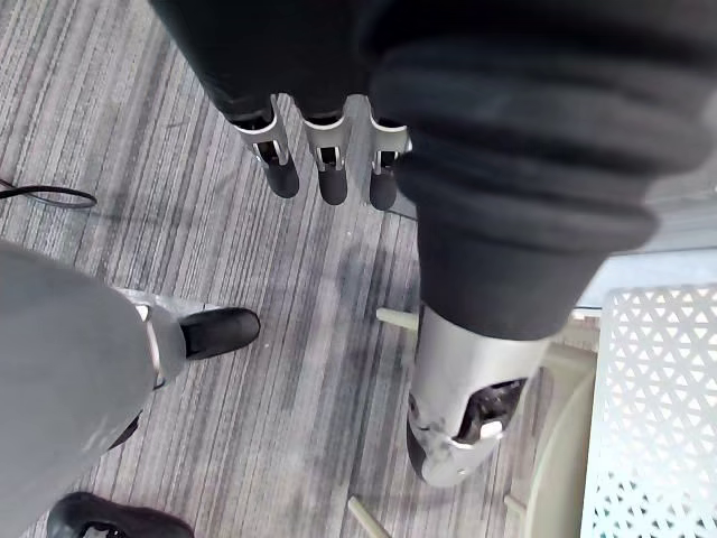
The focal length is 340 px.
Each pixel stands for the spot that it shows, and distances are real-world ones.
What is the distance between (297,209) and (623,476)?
0.509 metres

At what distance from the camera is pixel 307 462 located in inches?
22.11

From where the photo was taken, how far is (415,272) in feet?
2.142

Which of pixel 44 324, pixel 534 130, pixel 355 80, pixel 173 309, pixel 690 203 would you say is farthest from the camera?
pixel 173 309

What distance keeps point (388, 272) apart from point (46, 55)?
0.590 metres

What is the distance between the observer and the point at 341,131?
11.2 cm

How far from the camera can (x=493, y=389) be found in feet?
0.282

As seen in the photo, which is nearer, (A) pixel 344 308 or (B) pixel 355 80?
(B) pixel 355 80

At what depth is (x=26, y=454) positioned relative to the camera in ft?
0.412

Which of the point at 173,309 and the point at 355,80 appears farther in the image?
the point at 173,309

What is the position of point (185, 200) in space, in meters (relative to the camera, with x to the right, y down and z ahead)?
(-0.270, -0.117, 0.502)

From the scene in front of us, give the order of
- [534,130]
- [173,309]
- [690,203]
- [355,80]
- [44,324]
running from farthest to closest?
[173,309] > [690,203] > [44,324] > [355,80] > [534,130]

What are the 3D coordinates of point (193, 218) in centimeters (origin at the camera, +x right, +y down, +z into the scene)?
(-26.0, -9.1, 50.5)

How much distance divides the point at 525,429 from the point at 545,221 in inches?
33.22

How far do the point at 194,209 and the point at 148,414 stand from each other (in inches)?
11.92

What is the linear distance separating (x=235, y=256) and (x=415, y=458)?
1.567 ft

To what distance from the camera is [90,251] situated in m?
0.462

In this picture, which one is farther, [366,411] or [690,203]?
[366,411]

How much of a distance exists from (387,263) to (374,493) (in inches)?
16.33

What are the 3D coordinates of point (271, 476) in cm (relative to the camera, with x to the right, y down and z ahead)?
(-15.3, 31.7, 54.0)

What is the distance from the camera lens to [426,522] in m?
0.644

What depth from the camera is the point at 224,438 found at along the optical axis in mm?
517

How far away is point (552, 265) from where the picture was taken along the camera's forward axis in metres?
0.062
